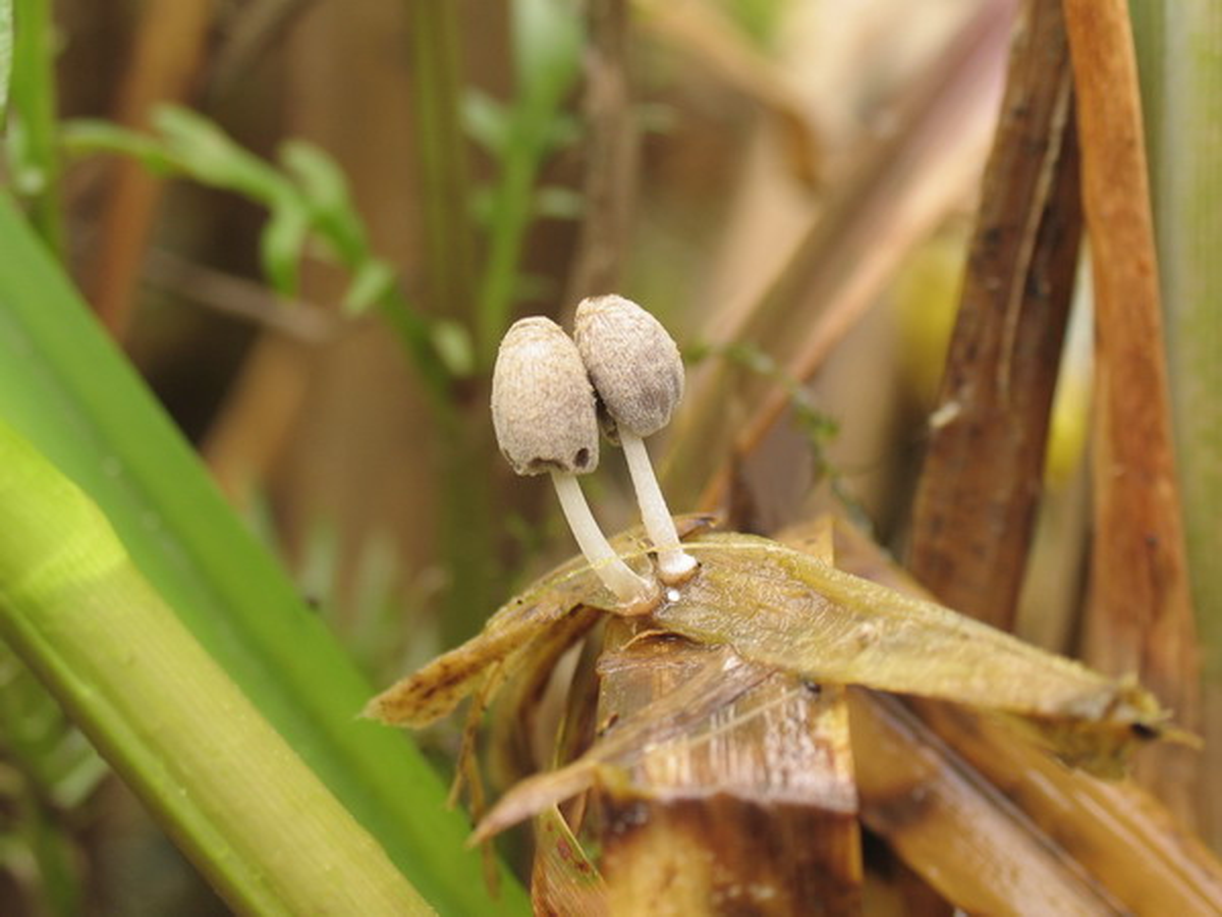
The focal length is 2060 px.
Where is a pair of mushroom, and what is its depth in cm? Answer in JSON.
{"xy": [575, 410], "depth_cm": 13.0}
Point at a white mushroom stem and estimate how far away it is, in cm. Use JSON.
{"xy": [656, 512], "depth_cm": 14.0}
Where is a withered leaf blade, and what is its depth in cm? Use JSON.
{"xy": [899, 644], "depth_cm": 13.0}
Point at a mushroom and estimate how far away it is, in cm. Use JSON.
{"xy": [557, 437], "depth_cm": 13.0}
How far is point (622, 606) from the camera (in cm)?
14.2
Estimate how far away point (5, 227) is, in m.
0.16
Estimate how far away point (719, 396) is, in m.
0.20
